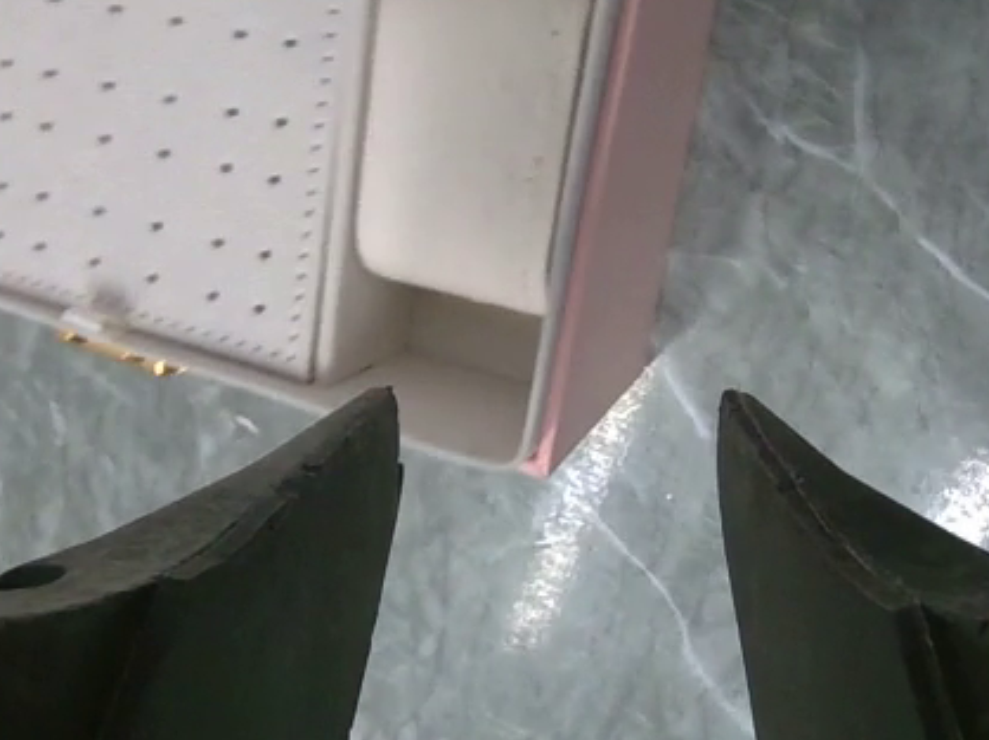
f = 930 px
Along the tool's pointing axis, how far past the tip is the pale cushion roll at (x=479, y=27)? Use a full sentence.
The forward distance from the fingertips along the tool axis to the pale cushion roll at (x=479, y=27) is 2.9 in.
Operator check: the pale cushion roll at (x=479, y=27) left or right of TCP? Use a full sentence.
Relative to the gripper, the pale cushion roll at (x=479, y=27) is on the left.
